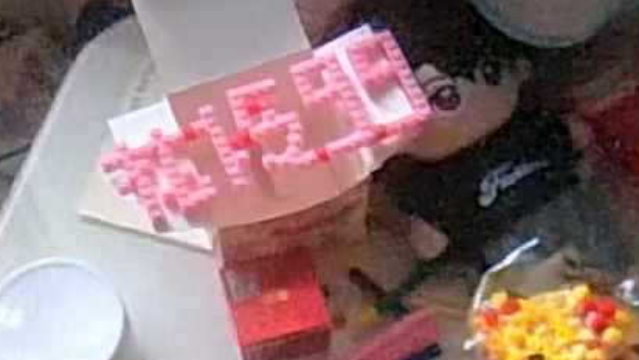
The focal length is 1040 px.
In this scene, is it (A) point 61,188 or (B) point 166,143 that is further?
(A) point 61,188

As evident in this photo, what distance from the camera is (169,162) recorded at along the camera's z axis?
567mm

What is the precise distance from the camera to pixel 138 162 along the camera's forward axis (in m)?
0.565

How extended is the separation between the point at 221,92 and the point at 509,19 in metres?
0.164

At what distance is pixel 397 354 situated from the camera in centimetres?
60.6

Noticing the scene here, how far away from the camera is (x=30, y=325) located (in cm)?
56.3

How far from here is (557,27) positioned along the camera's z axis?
1.895 feet

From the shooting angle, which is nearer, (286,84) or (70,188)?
(286,84)

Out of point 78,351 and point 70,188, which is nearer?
point 78,351

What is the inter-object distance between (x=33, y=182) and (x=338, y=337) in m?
0.222

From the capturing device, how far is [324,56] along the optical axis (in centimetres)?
59.5

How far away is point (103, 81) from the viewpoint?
710 millimetres

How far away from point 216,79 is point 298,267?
11.8 cm

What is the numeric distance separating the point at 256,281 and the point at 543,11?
219 millimetres

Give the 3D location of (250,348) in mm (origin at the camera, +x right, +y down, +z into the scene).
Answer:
(-40, 97, 599)

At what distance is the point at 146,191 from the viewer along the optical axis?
559 millimetres

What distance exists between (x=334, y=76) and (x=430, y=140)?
6.8 centimetres

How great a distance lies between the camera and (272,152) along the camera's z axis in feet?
1.875

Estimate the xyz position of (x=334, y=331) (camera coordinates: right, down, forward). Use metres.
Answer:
(0.009, 0.090, 0.619)

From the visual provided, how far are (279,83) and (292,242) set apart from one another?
92 mm

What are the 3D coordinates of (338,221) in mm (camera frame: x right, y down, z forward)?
(11, 24, 609)
